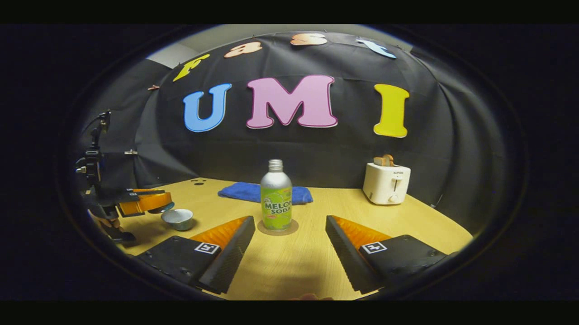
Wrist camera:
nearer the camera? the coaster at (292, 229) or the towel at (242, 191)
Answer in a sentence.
In this photo, of the coaster at (292, 229) and the towel at (242, 191), the one closer to the camera is the coaster.
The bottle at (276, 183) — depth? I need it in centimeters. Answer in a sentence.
Measured from the camera, the bottle at (276, 183) is 27.4cm away.
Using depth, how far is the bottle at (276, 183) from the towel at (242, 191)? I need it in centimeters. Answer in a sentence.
The distance from the bottle at (276, 183) to the towel at (242, 191) is 32.6cm.
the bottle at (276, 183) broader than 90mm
No
